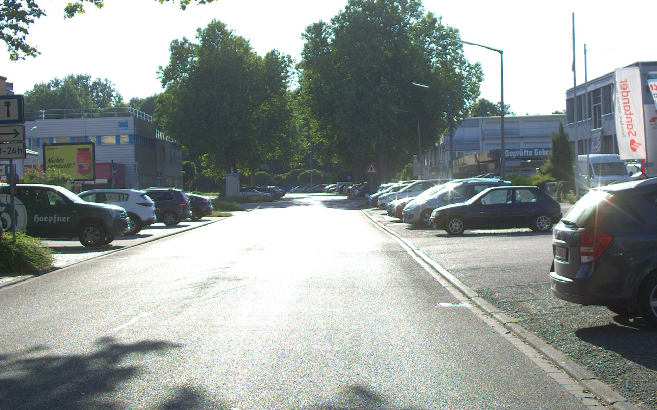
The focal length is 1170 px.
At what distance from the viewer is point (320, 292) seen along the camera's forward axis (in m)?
18.1

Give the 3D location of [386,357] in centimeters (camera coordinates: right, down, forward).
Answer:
(58, 149, 1120)

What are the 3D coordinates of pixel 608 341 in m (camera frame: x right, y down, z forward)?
(2.75, 1.36, 11.40)

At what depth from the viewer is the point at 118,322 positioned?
14.2 meters

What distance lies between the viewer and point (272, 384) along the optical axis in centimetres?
930

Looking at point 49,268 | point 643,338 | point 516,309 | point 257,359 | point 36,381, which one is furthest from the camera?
point 49,268

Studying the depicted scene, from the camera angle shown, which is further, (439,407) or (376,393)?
(376,393)

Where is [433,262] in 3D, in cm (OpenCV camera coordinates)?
(220, 125, 2404)

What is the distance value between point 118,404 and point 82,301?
8.98m

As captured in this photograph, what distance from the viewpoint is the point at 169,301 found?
16.7m

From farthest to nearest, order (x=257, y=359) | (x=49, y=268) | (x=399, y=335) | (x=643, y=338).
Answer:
(x=49, y=268), (x=399, y=335), (x=643, y=338), (x=257, y=359)

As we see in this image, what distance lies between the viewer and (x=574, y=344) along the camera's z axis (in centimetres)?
1138

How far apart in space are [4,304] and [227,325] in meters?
5.39

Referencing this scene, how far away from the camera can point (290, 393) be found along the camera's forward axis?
29.1 feet

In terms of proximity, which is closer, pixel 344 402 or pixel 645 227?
pixel 344 402

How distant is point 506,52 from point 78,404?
183ft

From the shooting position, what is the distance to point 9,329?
1410 cm

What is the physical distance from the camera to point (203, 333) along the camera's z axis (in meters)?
12.7

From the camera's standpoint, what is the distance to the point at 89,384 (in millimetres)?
9248

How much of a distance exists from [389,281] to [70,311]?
6.03 metres

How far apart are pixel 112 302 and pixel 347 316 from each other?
4121 millimetres

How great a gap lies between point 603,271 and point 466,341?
168 centimetres

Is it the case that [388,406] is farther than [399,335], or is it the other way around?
[399,335]
